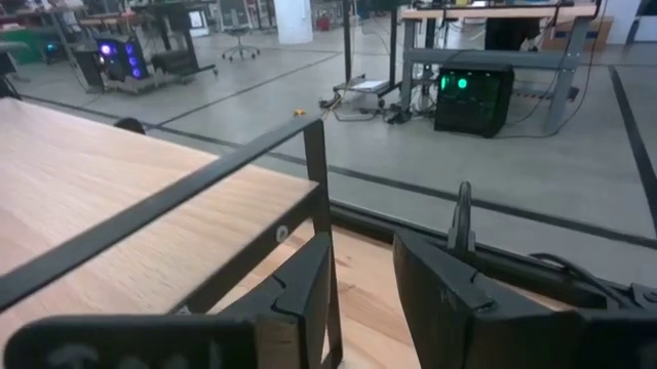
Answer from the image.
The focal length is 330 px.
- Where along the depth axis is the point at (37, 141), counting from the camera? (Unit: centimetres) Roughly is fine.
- I'd say 23 centimetres.
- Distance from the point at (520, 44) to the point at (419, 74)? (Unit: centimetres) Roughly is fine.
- That's roughly 75 centimetres.
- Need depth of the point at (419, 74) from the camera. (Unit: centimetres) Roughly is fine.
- Approximately 279 centimetres.
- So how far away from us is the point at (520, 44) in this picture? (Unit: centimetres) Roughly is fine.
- I'd estimate 238 centimetres.
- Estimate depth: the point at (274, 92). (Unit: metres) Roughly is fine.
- Around 3.69 metres.
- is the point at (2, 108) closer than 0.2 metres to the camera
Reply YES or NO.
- NO
